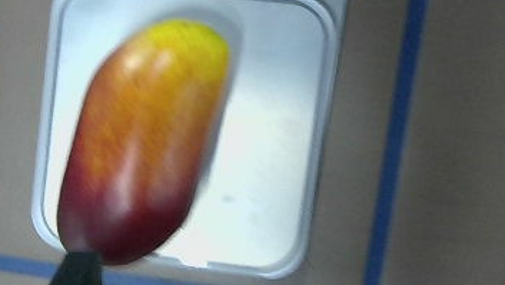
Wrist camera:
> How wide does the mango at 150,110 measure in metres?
0.057
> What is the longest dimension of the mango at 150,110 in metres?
0.112
